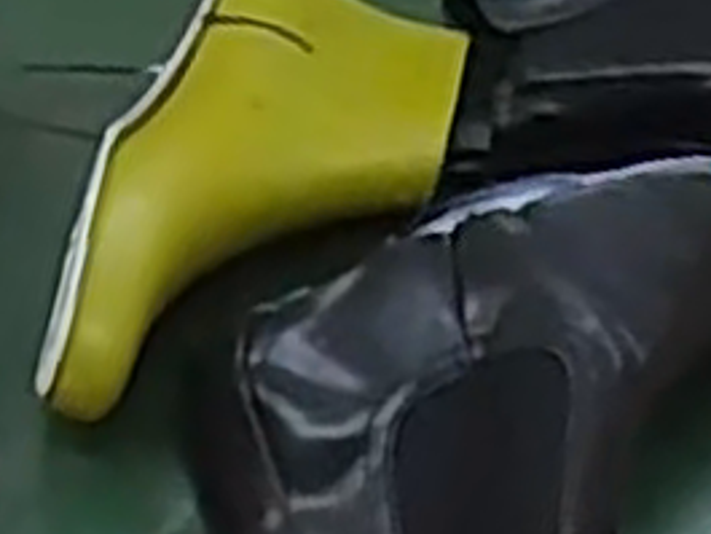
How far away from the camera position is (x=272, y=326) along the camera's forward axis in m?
0.62

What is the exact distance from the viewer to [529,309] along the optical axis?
0.59 meters

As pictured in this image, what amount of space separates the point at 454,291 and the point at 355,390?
44 mm

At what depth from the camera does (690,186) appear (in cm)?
62.3

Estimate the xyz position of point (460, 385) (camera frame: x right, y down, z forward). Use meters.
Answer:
(0.031, 0.036, 0.590)

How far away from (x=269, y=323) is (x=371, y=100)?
0.13 metres

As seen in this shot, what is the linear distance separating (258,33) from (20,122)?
0.365 feet

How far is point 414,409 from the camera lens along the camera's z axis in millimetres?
592

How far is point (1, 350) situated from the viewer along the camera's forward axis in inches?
26.15

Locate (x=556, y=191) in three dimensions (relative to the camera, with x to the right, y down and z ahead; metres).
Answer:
(0.063, -0.024, 0.614)

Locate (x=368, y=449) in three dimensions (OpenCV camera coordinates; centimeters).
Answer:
(0.4, 5.6, 59.3)

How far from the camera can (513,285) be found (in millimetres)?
598

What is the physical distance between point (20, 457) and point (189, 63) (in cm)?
16.1

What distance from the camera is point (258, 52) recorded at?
0.71 m

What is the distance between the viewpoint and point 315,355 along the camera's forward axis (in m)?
0.61

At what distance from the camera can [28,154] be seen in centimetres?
74.9
